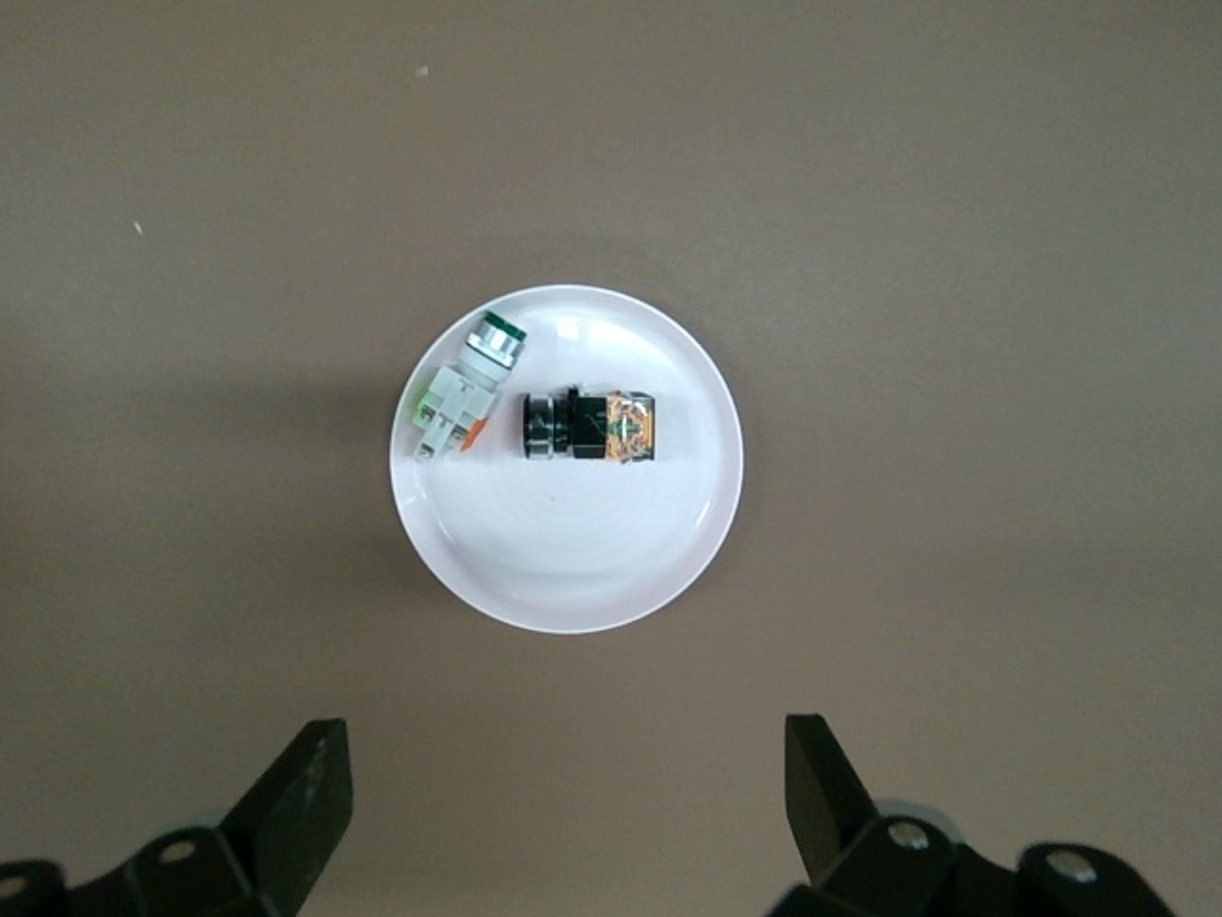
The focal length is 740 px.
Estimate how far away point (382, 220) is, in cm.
38.2
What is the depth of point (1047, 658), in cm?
42.9
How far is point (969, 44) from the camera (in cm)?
37.7
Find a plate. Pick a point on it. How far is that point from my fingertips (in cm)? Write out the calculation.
Where the fingertips would meet: at (566, 730), depth ≈ 16.4 cm
Plate: at (562, 545), depth ≈ 41.0 cm
Forward = object depth − fingertip depth = 41.0 − 16.4 = 24.6 cm
Right of the fingertips ≈ -1.9 cm
Down from the fingertips ≈ -1.3 cm
Straight-line distance = √(forward² + right² + down²) = √(24.6² + (-1.9)² + (-1.3)²) = 24.7 cm
